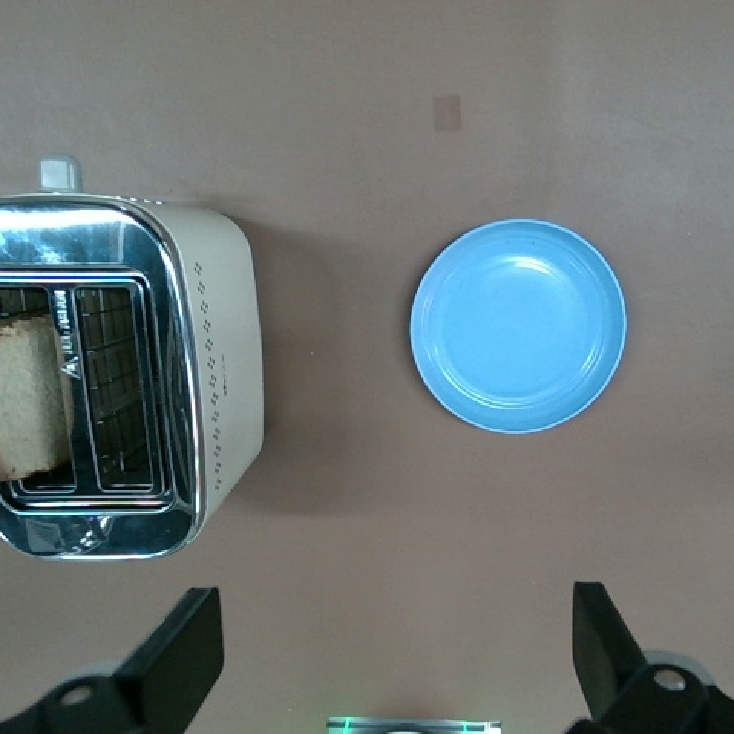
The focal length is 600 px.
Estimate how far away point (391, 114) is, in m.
0.522
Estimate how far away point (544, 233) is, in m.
0.531
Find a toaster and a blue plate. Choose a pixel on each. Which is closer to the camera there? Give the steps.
Toaster: at (104, 377), depth ≈ 40.6 cm
Blue plate: at (520, 325), depth ≈ 56.1 cm
Depths: 40.6 < 56.1
Closer: toaster
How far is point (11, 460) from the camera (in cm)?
36.7
